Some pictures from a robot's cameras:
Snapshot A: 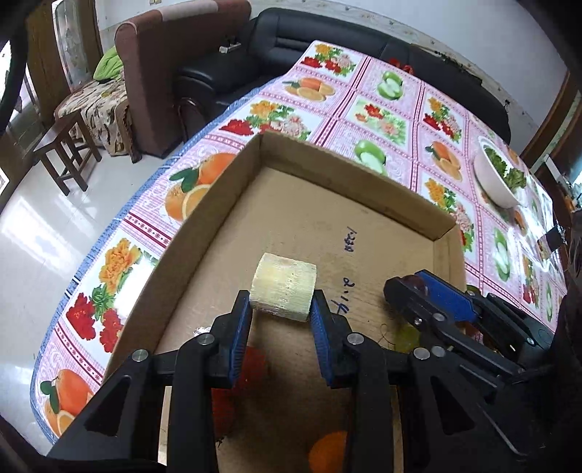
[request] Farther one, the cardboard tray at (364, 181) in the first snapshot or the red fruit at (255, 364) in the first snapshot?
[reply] cardboard tray
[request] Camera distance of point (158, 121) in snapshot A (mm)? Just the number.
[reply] 999
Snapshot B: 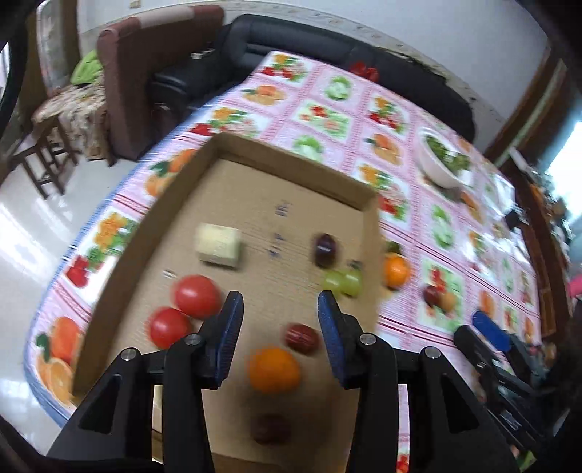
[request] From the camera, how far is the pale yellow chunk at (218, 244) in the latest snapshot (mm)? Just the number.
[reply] 174
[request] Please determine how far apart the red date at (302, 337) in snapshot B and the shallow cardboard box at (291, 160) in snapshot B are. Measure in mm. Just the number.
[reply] 180
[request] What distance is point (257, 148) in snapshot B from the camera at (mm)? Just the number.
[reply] 236
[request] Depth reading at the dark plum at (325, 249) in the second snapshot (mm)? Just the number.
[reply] 202
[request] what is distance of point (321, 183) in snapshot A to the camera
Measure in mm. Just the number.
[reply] 196
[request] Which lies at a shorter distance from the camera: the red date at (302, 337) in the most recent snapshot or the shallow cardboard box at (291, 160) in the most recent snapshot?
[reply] red date
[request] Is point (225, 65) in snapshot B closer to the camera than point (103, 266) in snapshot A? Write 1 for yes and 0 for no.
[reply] 0
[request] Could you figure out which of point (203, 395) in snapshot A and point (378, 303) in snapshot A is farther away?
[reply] point (378, 303) in snapshot A
